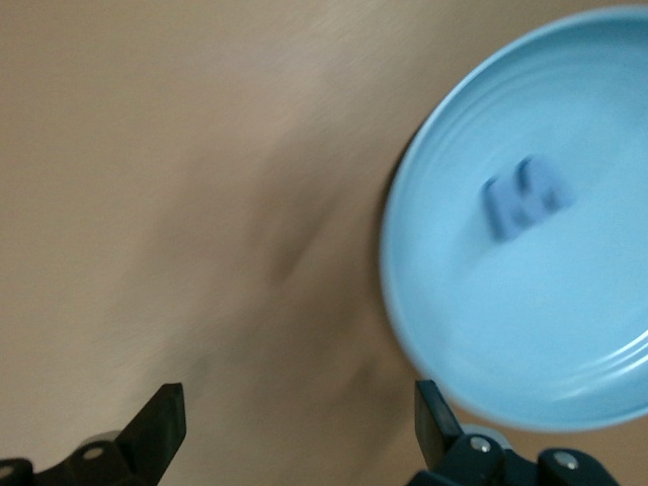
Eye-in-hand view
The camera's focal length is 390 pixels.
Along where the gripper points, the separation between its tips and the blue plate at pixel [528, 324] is 4.8cm.
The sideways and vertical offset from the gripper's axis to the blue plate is 12.1cm to the right and 1.1cm up.
